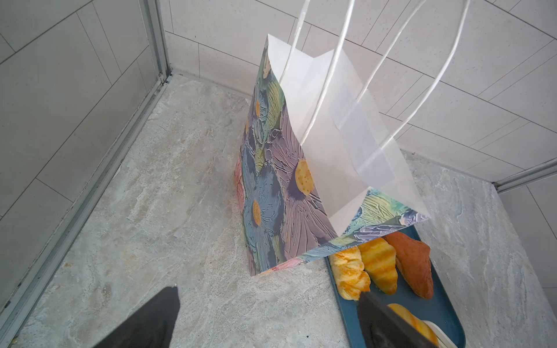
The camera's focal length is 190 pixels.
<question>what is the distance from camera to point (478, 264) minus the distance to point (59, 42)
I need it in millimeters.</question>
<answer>233 millimeters</answer>
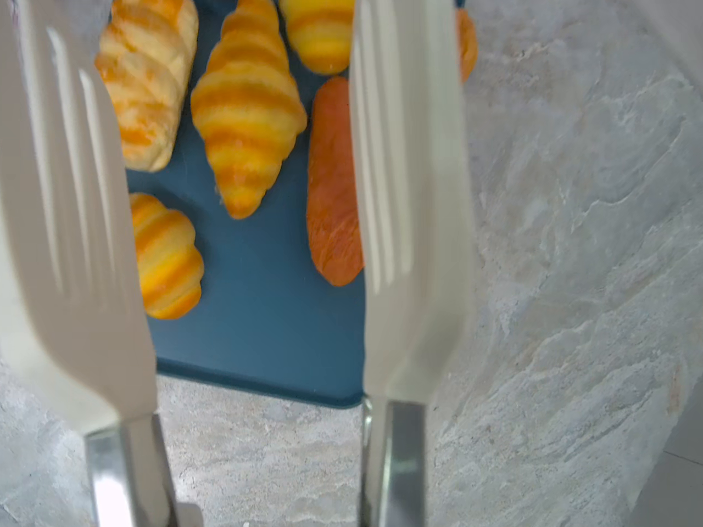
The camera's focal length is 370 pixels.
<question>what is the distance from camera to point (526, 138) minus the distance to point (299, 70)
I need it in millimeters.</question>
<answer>109 millimeters</answer>
